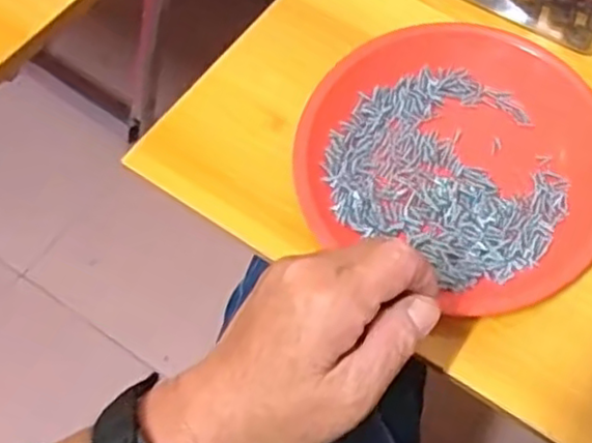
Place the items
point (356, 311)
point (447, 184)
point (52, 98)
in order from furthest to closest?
1. point (52, 98)
2. point (447, 184)
3. point (356, 311)

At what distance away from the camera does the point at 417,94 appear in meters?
0.443

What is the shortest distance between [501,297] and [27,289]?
0.775 meters

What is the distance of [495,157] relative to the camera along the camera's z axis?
422 millimetres

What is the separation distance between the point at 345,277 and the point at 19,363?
0.822 meters

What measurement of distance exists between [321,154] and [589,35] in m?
0.214

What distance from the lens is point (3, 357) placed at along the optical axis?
3.264ft

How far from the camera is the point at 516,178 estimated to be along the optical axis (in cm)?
41.4

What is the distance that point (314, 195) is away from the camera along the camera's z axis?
0.406 m

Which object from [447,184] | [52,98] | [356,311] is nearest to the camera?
[356,311]

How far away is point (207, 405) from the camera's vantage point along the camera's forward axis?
308 mm

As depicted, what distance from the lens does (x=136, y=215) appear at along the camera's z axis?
1.029 m

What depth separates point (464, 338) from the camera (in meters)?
0.386

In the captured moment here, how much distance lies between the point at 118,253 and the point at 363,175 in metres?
0.668

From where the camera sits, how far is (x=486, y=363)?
0.380m

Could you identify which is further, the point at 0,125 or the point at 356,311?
the point at 0,125

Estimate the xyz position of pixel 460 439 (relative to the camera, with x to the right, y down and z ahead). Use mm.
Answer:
(204, 265, 830)

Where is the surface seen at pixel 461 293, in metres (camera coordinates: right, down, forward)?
(0.093, 0.040, 0.372)

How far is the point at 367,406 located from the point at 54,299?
0.798 meters

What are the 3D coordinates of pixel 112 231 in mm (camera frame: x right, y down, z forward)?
(-246, 10, 1021)

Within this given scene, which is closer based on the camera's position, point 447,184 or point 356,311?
point 356,311

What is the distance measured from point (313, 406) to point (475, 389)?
0.129 meters

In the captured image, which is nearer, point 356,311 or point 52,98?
point 356,311
